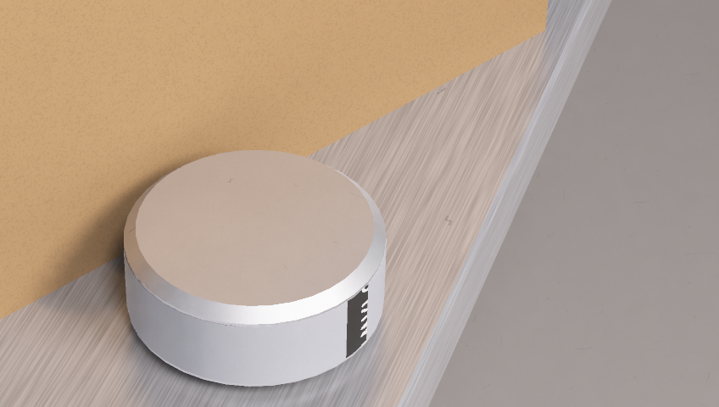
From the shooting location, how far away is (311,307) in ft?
2.406

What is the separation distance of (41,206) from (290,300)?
90 millimetres

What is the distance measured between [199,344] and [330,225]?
0.059 metres

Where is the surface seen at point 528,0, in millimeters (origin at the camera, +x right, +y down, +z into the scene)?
(64, -76, 886)

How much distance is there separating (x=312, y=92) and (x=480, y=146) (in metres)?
0.067

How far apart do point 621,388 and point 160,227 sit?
109.6cm

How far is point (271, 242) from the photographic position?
2.470 ft

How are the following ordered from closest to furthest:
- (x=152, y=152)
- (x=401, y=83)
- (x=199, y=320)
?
(x=199, y=320), (x=152, y=152), (x=401, y=83)

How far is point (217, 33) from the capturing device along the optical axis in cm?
77.4

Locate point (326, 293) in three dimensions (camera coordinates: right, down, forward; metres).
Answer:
(-0.010, 0.028, 0.736)

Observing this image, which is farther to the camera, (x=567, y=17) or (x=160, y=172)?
(x=567, y=17)

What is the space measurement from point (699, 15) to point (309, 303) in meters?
1.508

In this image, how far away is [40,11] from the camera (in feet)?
2.341

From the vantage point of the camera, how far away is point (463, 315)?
0.810m

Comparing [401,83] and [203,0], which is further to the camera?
[401,83]

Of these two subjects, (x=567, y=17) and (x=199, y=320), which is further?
(x=567, y=17)

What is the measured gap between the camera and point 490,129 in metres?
0.856

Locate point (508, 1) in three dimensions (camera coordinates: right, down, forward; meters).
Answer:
(0.055, -0.075, 0.877)

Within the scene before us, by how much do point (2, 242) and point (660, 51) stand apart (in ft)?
4.765

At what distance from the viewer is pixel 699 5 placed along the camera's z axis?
86.71 inches

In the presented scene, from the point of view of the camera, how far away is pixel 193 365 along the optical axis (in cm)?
74.7

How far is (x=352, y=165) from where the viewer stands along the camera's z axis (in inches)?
33.01

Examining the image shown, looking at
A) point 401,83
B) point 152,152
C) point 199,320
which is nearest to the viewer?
point 199,320
